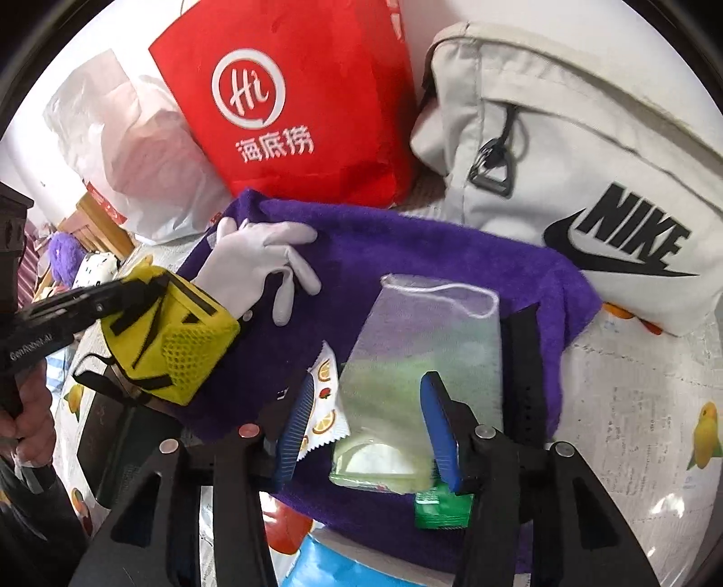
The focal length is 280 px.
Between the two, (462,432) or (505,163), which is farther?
(505,163)

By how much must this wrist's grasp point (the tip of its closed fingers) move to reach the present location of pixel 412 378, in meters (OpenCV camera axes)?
(0.023, 0.001, 0.015)

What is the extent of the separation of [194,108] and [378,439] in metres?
0.34

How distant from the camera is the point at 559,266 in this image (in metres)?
0.15

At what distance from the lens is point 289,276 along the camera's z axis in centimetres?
21.0

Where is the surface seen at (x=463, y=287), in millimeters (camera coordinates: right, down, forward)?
(62, -13, 172)

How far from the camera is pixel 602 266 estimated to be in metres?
0.14

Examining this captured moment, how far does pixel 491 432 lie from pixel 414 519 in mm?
95

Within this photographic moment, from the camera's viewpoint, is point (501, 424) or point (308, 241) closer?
point (501, 424)

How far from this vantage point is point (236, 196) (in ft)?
1.04

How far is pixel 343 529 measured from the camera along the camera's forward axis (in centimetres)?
10.5

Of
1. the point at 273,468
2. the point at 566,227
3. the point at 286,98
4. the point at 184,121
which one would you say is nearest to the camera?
the point at 273,468

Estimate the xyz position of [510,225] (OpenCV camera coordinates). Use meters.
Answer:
(0.103, -0.059, 0.177)

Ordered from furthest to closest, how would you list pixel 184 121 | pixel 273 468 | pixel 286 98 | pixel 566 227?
pixel 184 121
pixel 286 98
pixel 566 227
pixel 273 468

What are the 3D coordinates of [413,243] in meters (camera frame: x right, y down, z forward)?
(0.036, -0.051, 0.216)

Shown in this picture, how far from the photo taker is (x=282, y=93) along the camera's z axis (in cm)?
17.3

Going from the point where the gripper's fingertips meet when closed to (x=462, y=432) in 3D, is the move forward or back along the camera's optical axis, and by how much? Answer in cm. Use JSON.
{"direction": "back", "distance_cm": 5.4}

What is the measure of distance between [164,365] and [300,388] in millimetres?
79

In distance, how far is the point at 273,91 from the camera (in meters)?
0.17

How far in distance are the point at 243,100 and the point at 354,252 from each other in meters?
0.18

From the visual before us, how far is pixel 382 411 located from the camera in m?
0.14

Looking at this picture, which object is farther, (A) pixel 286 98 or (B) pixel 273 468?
(A) pixel 286 98

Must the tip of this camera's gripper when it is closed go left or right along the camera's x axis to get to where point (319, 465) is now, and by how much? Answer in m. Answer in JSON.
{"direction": "left", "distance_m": 0.031}

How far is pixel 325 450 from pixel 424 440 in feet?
0.23

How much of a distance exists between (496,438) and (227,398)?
0.19 m

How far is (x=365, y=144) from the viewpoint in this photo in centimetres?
20.5

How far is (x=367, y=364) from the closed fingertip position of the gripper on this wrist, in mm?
25
